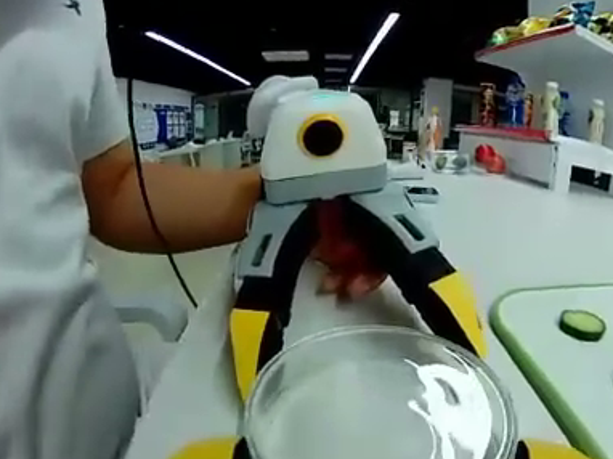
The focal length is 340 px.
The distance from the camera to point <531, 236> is 34.8 cm.
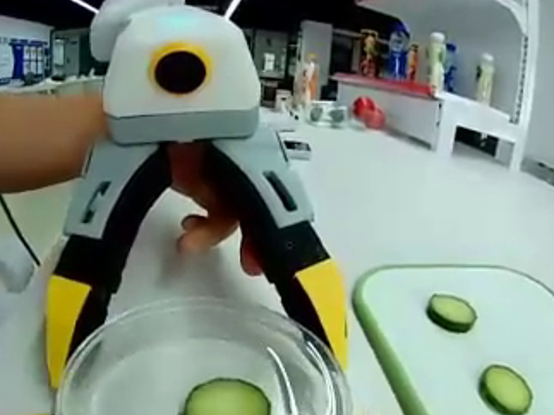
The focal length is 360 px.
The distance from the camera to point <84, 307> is 12.3 cm.
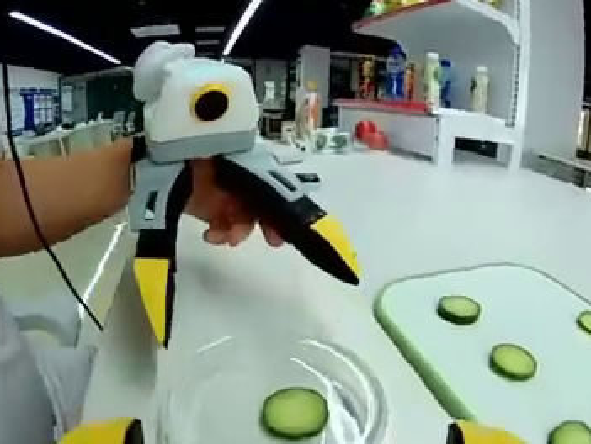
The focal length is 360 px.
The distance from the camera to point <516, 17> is 86.4 cm.
